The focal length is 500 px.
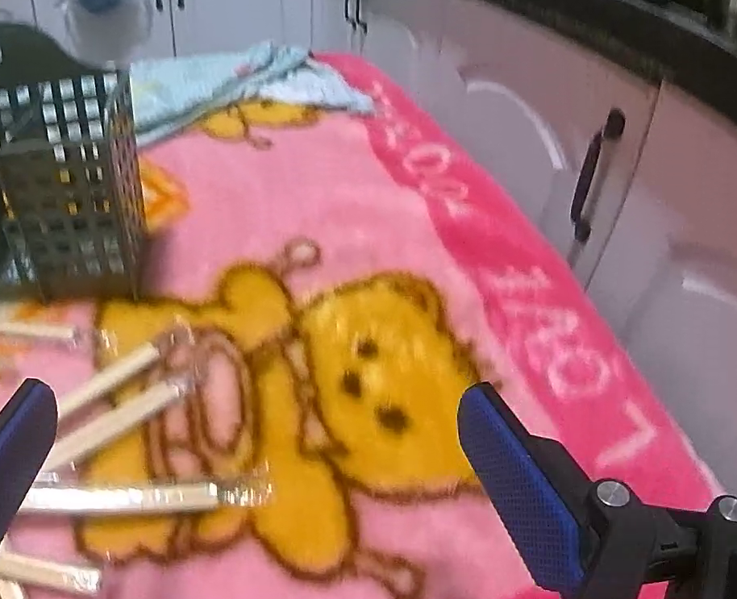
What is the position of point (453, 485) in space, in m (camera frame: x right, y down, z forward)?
(0.041, 0.083, 0.210)

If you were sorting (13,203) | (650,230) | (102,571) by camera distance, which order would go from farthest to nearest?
(650,230) → (13,203) → (102,571)

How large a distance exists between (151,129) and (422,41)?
17.98 inches

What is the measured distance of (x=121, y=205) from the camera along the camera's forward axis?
8.82 inches

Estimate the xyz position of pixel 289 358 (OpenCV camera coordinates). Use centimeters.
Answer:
(-4.0, 3.0, 25.1)

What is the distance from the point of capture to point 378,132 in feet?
1.457

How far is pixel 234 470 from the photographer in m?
0.201

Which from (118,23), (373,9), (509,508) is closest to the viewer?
(509,508)

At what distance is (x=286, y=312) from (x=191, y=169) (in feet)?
0.599

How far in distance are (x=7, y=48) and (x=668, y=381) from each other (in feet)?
1.700

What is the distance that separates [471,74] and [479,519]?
1.757ft

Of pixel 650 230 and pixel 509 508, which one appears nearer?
pixel 509 508

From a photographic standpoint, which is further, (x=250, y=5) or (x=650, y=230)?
(x=250, y=5)

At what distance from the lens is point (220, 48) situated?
1.255m

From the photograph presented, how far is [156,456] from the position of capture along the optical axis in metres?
0.199

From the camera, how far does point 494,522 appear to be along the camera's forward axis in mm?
198

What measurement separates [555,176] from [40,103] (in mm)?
445

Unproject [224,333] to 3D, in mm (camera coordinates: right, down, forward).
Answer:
(-77, 19, 258)

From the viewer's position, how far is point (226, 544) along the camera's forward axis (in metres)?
0.176

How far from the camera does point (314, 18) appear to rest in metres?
1.246

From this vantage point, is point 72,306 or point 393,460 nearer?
point 393,460

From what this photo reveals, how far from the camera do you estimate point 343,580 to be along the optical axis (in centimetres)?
17.3

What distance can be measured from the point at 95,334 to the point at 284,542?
0.504 feet
